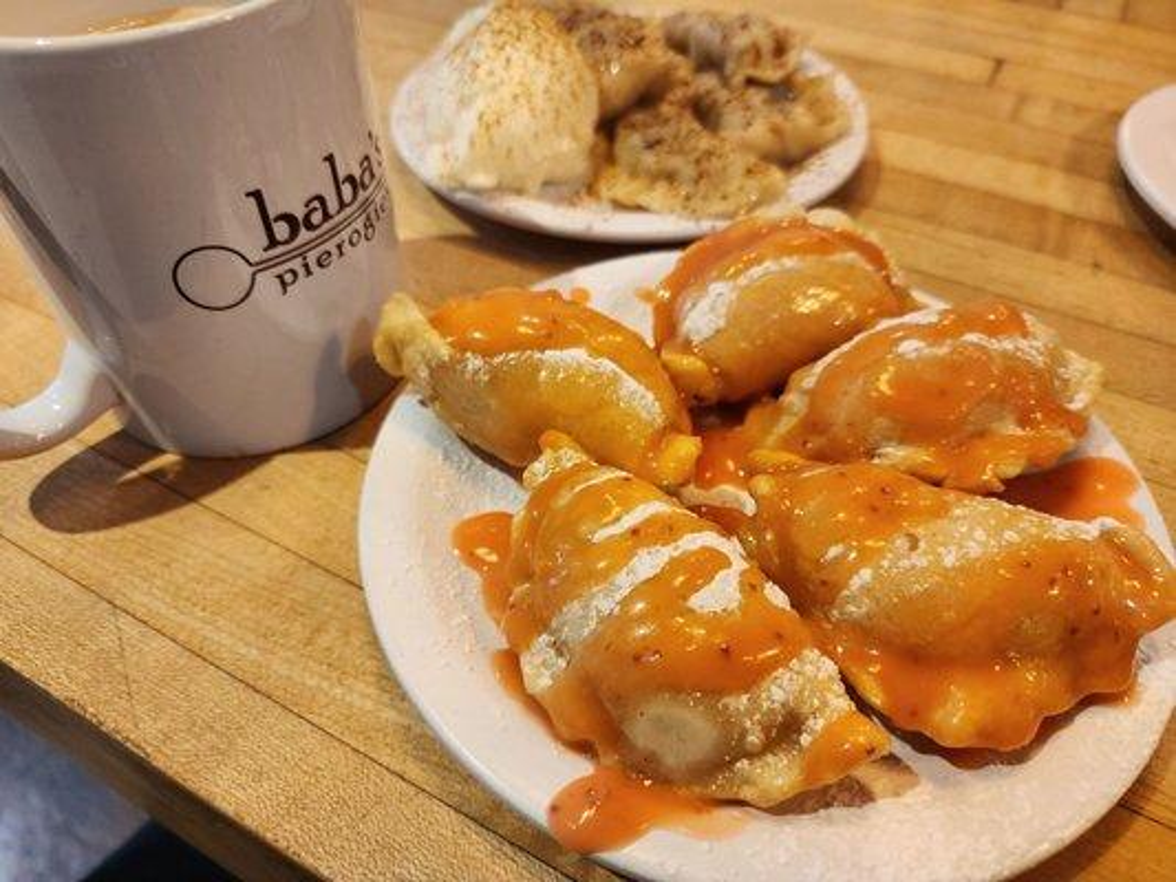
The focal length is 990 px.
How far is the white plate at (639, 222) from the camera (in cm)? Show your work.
Edge pixels: (392, 148), (871, 136)
Actual size: about 16.0 cm
Apparent size = sqrt((871 - 392)^2 + (148 - 136)^2) = 479 px
Distance = focal length * actual size / apparent size = 990 * 16.0 / 479 = 33.1 cm
